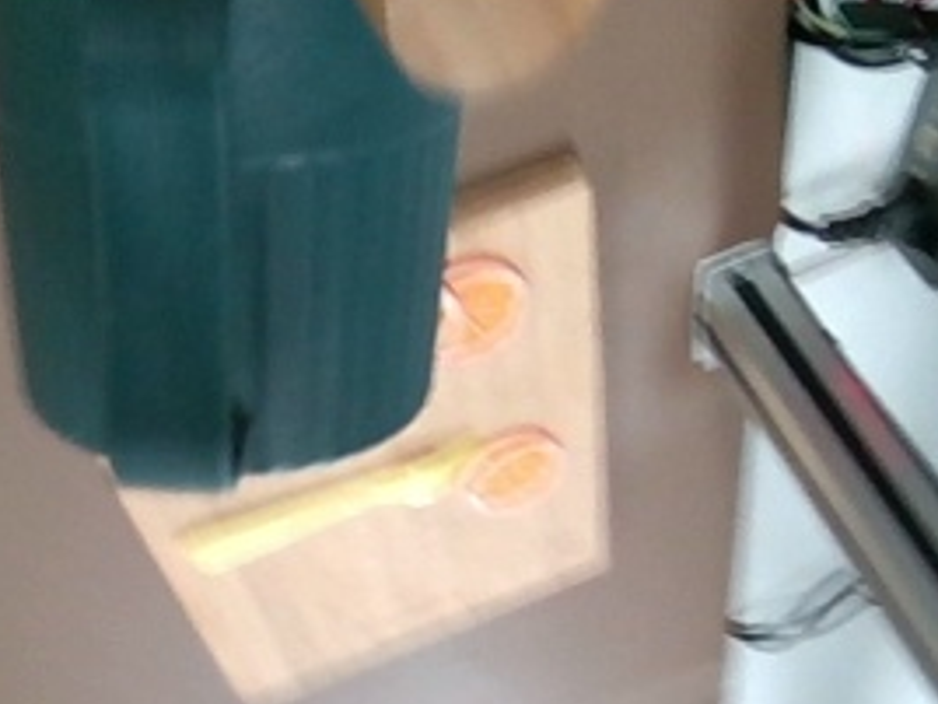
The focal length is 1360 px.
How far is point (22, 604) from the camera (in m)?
0.695
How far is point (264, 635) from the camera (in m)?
0.777
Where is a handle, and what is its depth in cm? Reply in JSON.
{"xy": [159, 26], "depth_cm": 16.7}
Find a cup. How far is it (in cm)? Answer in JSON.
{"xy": [229, 176], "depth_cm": 17.9}
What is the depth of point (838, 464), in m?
0.598
